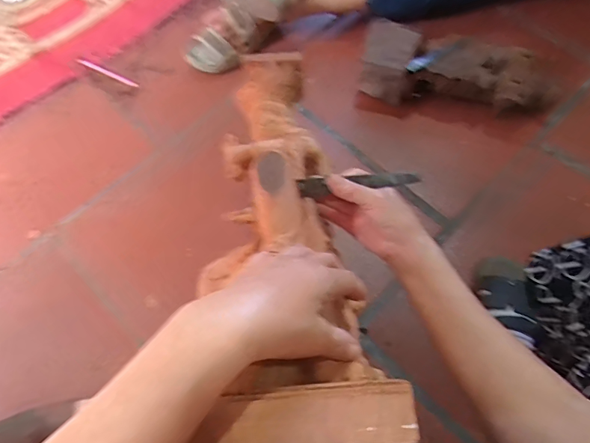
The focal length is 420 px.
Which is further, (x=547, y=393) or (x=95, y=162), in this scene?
(x=95, y=162)

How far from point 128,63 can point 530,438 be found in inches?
39.54

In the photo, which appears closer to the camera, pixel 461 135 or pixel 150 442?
pixel 150 442

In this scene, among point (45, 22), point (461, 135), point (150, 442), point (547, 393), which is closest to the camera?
point (150, 442)

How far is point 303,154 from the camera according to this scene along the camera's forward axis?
18.82 inches

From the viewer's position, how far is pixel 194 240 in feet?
2.517

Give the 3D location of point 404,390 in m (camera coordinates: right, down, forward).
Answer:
(0.068, 0.104, 0.257)

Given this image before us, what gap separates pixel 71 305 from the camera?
0.763 meters

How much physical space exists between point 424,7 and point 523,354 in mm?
807

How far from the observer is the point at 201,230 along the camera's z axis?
0.765 meters

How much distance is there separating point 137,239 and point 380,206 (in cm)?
51.5

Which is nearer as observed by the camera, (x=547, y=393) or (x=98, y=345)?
(x=547, y=393)

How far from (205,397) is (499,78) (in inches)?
31.01

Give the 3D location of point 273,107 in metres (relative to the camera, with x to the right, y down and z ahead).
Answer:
(-0.031, -0.168, 0.625)

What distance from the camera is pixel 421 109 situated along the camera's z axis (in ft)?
2.753

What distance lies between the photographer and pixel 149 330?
73.1 centimetres

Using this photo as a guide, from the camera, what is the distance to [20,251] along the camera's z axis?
0.805 m

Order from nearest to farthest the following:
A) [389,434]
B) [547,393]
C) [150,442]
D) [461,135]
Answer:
1. [150,442]
2. [389,434]
3. [547,393]
4. [461,135]

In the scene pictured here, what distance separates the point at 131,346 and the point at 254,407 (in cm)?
53.0

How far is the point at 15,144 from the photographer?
0.913m

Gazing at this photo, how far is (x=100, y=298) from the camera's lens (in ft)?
2.513

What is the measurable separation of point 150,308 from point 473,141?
2.238 feet

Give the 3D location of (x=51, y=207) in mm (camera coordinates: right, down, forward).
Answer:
(-463, -27, 849)
